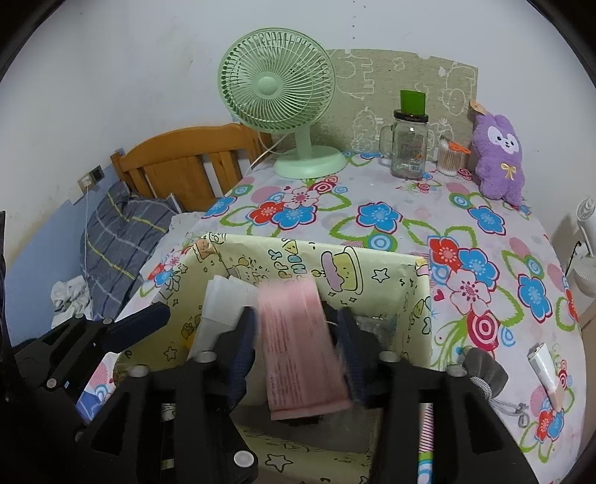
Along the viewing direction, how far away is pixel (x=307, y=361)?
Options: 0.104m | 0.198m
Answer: 0.104m
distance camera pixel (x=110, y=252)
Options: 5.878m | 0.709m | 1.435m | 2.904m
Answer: 0.709m
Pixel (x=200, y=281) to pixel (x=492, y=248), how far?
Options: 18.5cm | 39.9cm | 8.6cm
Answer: 39.9cm
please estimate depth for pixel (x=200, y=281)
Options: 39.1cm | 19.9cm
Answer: 19.9cm
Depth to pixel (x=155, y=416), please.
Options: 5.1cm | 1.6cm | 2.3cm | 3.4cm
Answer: 5.1cm
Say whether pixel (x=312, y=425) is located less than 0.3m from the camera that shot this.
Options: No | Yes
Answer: Yes
